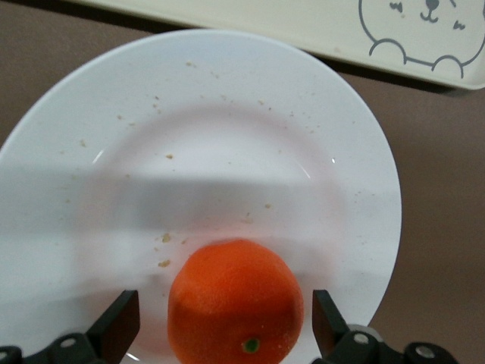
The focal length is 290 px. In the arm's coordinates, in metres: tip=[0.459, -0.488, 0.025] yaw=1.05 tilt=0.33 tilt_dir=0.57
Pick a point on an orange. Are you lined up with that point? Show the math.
Orange: pixel (236, 299)
Where the gripper would land: (226, 296)
Error right in the picture ≈ -0.001 m
Error up in the picture ≈ 0.014 m
Picture right, in the arm's axes = (cos(yaw), sin(yaw)) = (cos(1.05), sin(1.05)) = (0.498, 0.867)
Picture up, in the arm's axes = (-sin(yaw), cos(yaw)) = (-0.867, 0.498)
Move = error right × picture right + error up × picture up = -0.001 × (0.498, 0.867) + 0.014 × (-0.867, 0.498) = (-0.013, 0.006) m
Goal = tip + move = (0.459, -0.488) + (-0.013, 0.006) = (0.446, -0.482) m
Length of the move = √((-0.013)² + 0.006²) = 0.014 m
Lined up (within 0.02 m)? 0.014 < 0.02, so yes
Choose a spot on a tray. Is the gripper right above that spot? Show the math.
Tray: pixel (430, 41)
Where the gripper would land: (226, 296)
Error right in the picture ≈ 0.161 m
Error up in the picture ≈ 0.146 m
Picture right, in the arm's axes = (cos(yaw), sin(yaw)) = (cos(1.05), sin(1.05)) = (0.498, 0.867)
Picture up, in the arm's axes = (-sin(yaw), cos(yaw)) = (-0.867, 0.498)
Move = error right × picture right + error up × picture up = 0.161 × (0.498, 0.867) + 0.146 × (-0.867, 0.498) = (-0.046, 0.212) m
Goal = tip + move = (0.459, -0.488) + (-0.046, 0.212) = (0.413, -0.276) m
Length of the move = √((-0.046)² + 0.212²) = 0.217 m
Lined up (within 0.02 m)? 0.217 ≥ 0.02, so no
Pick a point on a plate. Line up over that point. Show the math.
Plate: pixel (189, 139)
Where the gripper would land: (226, 296)
Error right in the picture ≈ -0.012 m
Error up in the picture ≈ 0.085 m
Picture right, in the arm's axes = (cos(yaw), sin(yaw)) = (cos(1.05), sin(1.05)) = (0.498, 0.867)
Picture up, in the arm's axes = (-sin(yaw), cos(yaw)) = (-0.867, 0.498)
Move = error right × picture right + error up × picture up = -0.012 × (0.498, 0.867) + 0.085 × (-0.867, 0.498) = (-0.080, 0.032) m
Goal = tip + move = (0.459, -0.488) + (-0.080, 0.032) = (0.379, -0.456) m
Length of the move = √((-0.080)² + 0.032²) = 0.086 m
Lined up to begin with (within 0.02 m)? 0.086 ≥ 0.02, so no
